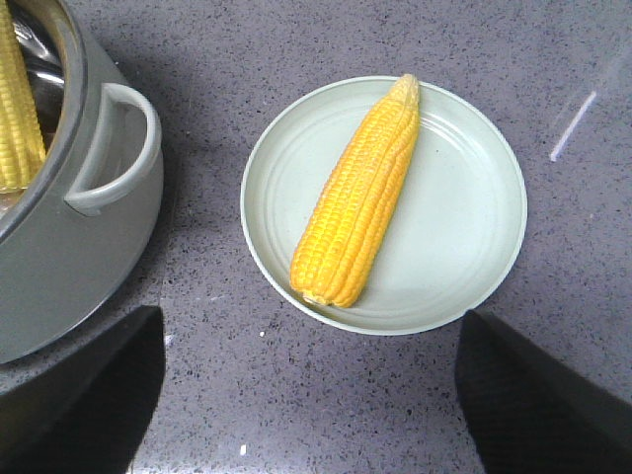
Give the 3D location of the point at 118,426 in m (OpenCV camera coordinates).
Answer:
(-0.039, 0.040, 0.099)

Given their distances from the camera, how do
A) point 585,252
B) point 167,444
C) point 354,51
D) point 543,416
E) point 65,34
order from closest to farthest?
point 543,416
point 65,34
point 167,444
point 585,252
point 354,51

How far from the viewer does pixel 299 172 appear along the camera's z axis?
0.372 metres

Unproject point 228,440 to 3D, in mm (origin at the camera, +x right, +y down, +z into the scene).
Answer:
(-56, 139, 318)

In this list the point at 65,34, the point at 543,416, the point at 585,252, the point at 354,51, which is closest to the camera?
the point at 543,416

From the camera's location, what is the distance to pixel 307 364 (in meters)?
0.332

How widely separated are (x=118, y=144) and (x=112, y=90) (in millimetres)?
29

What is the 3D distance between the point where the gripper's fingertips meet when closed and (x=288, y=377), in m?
0.222

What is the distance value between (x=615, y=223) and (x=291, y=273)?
23.5 centimetres

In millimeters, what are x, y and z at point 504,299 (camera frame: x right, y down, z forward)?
(128, 52, 341)

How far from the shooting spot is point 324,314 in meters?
0.317

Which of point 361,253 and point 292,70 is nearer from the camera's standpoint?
point 361,253

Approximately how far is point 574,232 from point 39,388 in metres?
0.358

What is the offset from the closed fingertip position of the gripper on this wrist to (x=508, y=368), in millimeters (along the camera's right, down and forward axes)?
(38, -1, -21)

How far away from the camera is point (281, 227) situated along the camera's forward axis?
0.358 metres

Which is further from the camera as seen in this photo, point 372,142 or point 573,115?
point 573,115

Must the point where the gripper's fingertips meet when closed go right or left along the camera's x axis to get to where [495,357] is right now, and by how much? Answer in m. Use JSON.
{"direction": "right", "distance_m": 0.037}

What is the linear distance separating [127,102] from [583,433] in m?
0.263

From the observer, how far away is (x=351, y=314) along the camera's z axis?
32.4 centimetres

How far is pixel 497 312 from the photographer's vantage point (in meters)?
0.338

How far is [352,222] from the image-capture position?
309mm

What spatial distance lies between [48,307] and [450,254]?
10.04 inches

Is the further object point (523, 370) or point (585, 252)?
point (585, 252)

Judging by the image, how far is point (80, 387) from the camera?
0.082m

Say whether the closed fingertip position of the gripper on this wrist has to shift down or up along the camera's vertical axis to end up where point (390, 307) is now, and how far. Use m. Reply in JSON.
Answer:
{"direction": "down", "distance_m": 0.026}

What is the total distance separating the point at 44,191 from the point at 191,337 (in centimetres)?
14.7

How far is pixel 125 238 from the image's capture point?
310mm
